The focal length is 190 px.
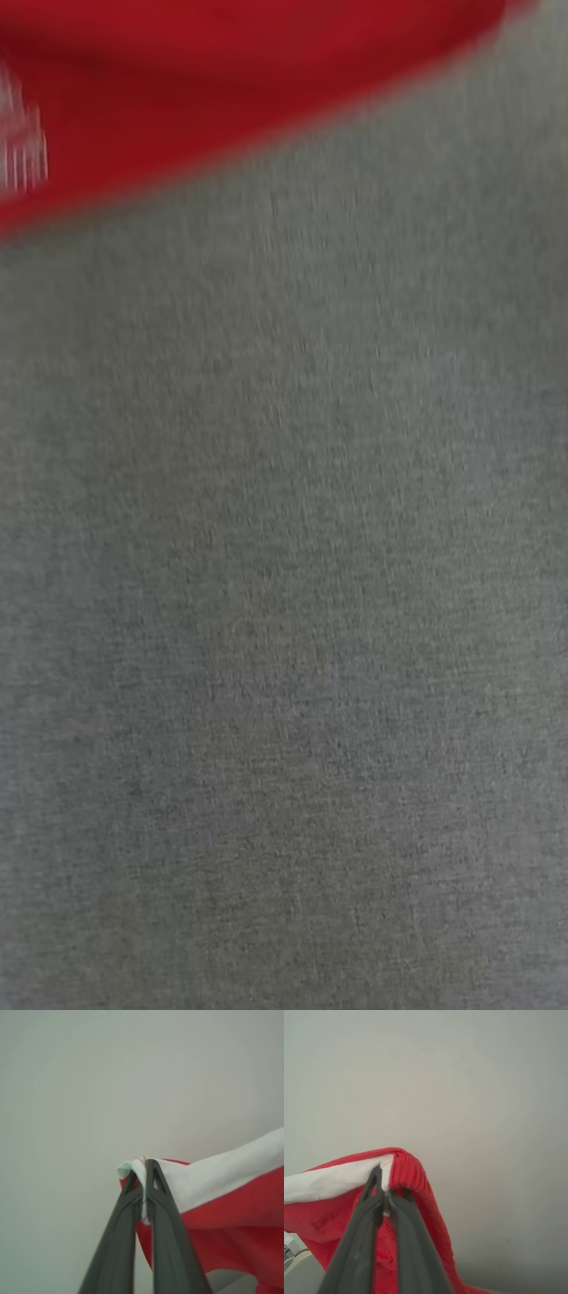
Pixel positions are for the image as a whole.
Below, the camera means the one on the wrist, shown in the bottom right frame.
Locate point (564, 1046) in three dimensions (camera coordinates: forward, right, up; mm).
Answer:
(247, 160, 123)

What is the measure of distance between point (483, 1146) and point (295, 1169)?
1.371 ft

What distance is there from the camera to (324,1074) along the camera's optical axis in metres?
0.304

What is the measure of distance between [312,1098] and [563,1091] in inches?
15.07

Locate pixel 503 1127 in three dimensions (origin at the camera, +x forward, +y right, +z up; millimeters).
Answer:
(293, 106, 34)

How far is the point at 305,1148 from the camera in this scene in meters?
0.386

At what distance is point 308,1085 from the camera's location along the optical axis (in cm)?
31.9

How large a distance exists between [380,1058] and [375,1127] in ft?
0.366

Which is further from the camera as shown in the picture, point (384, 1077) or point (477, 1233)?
point (477, 1233)

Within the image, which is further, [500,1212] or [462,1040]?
[500,1212]

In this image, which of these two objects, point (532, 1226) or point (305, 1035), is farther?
point (532, 1226)

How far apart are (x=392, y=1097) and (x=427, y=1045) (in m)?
0.088

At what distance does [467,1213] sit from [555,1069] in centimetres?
25.7

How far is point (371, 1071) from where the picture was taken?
0.290 m

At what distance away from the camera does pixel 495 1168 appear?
0.323 meters

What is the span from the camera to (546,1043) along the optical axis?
10.01 inches

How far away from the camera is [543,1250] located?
37.5cm

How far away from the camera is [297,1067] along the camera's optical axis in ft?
1.010

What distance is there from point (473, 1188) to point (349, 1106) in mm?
256

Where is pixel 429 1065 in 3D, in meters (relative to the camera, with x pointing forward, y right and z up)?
(0.275, 0.004, 0.122)

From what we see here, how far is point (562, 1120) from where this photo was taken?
0.274 meters
